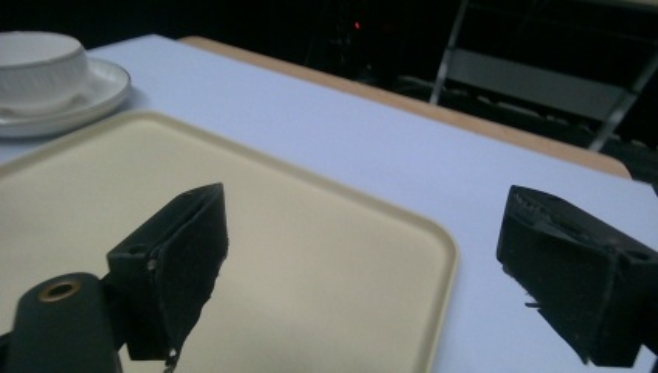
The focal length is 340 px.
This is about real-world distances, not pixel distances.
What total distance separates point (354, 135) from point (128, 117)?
26.1cm

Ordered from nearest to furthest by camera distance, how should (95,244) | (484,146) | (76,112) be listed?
(95,244) < (76,112) < (484,146)

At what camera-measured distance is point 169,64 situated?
529 millimetres

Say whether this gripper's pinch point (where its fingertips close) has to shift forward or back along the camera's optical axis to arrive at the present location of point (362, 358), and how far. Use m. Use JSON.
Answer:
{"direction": "forward", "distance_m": 0.092}

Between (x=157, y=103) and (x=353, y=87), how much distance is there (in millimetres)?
303

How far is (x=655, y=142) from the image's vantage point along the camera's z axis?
1.775 metres

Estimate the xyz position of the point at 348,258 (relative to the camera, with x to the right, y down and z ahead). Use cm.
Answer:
(1.6, 5.6, 26.3)

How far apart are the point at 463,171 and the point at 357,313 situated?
22.5 centimetres

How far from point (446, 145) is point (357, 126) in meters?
0.113

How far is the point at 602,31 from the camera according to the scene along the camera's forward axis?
5.014 feet

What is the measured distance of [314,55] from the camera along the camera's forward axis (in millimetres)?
1779

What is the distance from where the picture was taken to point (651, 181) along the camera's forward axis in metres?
1.598

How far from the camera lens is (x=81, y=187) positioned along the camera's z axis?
0.294 m

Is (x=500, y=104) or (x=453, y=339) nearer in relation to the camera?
(x=453, y=339)

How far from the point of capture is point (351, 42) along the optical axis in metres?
2.044

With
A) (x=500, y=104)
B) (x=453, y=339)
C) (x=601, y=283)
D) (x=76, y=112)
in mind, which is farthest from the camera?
(x=500, y=104)

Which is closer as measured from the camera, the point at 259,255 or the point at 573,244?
the point at 573,244

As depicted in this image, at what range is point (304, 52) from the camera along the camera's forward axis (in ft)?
5.849

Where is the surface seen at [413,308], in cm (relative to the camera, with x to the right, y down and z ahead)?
(5.9, 8.5, 23.5)

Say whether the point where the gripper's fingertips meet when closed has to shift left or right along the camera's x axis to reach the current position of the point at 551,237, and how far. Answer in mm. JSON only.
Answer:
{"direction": "right", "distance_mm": 40}

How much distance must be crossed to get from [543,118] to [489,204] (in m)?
2.057

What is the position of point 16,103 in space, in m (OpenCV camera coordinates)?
(-0.311, -0.083, 0.334)

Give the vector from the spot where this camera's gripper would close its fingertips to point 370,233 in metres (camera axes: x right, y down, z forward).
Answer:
(0.026, 0.034, 0.173)

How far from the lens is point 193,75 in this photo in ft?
1.663

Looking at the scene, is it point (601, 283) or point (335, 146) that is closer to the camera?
point (601, 283)

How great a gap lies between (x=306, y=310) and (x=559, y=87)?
172.7 centimetres

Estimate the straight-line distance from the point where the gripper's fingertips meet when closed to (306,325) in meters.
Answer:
0.136
